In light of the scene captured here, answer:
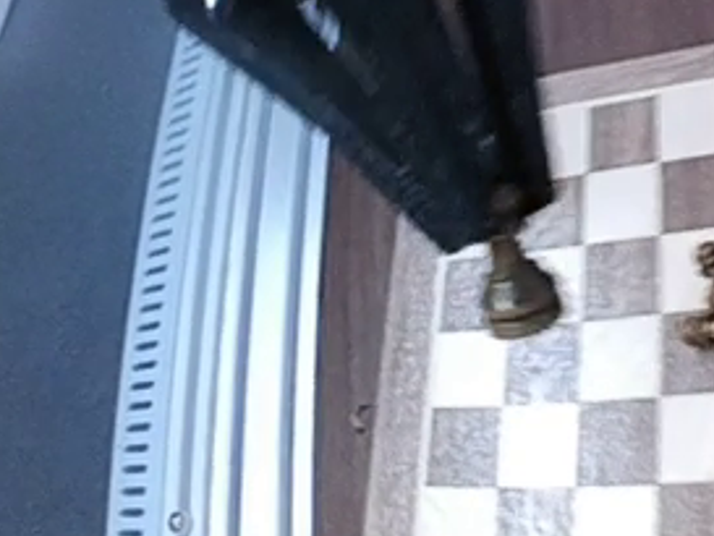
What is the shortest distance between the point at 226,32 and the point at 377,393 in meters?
0.25

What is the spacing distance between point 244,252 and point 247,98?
0.10 meters

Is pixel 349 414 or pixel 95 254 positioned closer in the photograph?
pixel 349 414

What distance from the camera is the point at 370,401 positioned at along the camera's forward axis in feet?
1.26

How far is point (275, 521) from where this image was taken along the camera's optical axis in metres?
0.39

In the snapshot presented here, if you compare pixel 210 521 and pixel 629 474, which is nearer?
pixel 629 474

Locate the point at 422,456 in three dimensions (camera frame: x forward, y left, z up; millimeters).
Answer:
(334, -23, -72)

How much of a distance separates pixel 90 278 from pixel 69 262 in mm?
28

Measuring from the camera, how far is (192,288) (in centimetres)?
46.8

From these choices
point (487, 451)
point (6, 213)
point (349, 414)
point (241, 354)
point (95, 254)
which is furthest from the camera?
point (6, 213)

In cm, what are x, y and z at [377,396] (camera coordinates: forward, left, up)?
(35.5, -0.8, -5.1)

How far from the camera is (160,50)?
0.57m

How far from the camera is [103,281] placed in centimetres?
51.1

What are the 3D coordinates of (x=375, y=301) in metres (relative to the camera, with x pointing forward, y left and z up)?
(0.404, -0.008, -0.015)

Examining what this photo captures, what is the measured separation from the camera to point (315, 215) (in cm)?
44.2

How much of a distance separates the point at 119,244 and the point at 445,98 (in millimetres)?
412

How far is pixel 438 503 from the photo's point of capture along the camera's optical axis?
323 millimetres

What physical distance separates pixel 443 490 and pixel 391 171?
0.669 feet

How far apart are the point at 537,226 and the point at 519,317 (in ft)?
0.66

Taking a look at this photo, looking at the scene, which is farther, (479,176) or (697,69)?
(697,69)

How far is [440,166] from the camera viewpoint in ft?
0.45

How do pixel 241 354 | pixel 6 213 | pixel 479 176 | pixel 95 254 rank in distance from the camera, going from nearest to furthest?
pixel 479 176 < pixel 241 354 < pixel 95 254 < pixel 6 213

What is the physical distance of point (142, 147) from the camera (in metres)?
0.54
